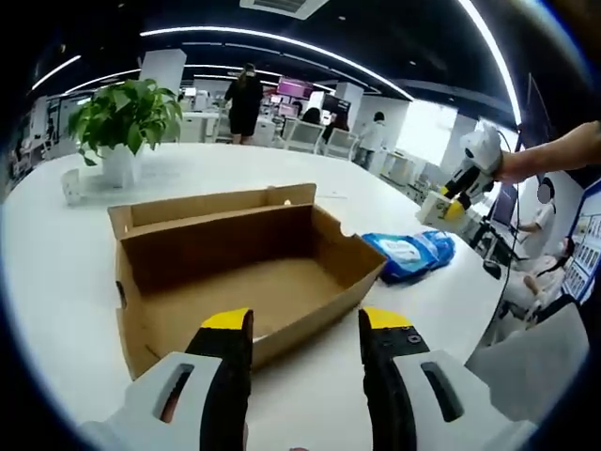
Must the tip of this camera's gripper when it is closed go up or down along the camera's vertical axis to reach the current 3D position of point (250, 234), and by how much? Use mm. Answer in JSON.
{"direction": "up", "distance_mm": 35}

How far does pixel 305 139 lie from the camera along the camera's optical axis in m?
2.461

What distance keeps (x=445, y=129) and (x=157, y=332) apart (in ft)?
19.059

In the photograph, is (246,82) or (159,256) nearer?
(159,256)

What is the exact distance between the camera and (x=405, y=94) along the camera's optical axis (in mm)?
4316

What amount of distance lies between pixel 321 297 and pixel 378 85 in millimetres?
6688

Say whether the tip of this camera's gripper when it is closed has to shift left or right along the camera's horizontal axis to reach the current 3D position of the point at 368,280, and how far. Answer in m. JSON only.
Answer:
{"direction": "right", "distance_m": 0.076}

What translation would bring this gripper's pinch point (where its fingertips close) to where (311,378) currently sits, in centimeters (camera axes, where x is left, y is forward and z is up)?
(-0.6, 4.4, -11.9)

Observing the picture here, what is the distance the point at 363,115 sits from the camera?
603.0cm

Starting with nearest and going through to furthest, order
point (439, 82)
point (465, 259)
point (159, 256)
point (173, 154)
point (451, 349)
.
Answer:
point (159, 256) → point (451, 349) → point (465, 259) → point (173, 154) → point (439, 82)

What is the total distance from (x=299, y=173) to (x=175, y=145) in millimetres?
672

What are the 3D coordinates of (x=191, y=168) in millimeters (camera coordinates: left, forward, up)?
(391, 563, 182)

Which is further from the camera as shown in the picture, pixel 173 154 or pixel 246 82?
pixel 246 82

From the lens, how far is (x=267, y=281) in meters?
0.274

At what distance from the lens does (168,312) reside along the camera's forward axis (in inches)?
7.04

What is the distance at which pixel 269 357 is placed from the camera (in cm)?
16.3

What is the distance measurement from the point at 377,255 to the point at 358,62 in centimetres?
535.2

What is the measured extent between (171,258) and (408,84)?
585.1cm

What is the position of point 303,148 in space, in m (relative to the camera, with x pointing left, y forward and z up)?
(0.057, 2.541, 0.998)

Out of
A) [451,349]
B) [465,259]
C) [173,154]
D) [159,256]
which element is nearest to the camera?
[159,256]

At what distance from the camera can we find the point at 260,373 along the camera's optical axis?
0.527 ft

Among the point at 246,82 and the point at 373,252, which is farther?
the point at 246,82

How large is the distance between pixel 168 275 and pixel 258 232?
14.4cm

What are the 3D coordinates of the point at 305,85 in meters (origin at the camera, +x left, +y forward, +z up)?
(0.042, 2.881, 2.405)

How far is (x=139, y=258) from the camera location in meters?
0.165

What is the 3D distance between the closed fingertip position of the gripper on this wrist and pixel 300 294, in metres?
0.152

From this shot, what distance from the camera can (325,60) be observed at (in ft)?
13.182
